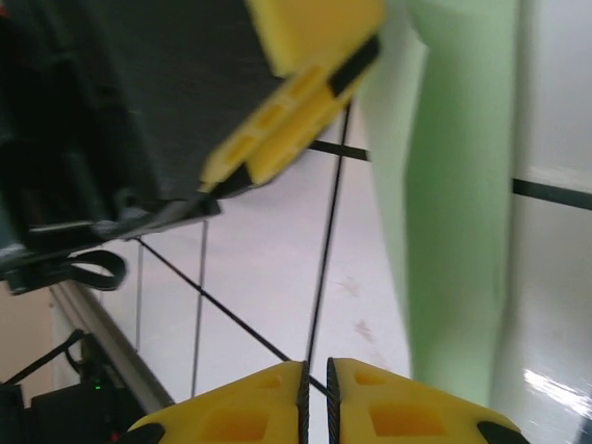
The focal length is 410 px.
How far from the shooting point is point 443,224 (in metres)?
0.127

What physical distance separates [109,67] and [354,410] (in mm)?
82

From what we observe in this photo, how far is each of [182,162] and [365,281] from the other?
0.294 ft

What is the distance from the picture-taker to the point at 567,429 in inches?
4.05

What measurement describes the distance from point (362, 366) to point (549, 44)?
9.2cm

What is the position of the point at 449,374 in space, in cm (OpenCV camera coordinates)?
(4.9, 4.9, 12.8)

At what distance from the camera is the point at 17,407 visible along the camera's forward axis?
0.337m

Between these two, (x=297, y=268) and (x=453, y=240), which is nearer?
(x=453, y=240)

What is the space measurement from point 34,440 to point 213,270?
9.43 inches

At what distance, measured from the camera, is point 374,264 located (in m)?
0.149

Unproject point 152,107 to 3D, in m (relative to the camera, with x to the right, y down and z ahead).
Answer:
(-0.030, -0.024, 0.086)

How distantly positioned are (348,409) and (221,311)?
180 millimetres

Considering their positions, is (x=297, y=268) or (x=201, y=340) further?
(x=201, y=340)

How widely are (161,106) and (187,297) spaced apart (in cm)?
20.3

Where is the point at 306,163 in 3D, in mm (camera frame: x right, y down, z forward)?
(4, -24, 174)

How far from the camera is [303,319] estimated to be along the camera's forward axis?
0.597ft

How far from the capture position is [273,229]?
195 mm

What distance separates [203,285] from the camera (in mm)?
252

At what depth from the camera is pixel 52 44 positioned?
99 mm

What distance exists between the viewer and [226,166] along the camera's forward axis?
10.2 cm

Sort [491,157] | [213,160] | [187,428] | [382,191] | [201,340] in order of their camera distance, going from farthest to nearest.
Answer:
[201,340] > [382,191] > [491,157] > [213,160] > [187,428]

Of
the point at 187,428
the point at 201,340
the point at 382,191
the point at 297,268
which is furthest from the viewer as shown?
the point at 201,340

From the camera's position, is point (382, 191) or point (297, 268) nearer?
point (382, 191)
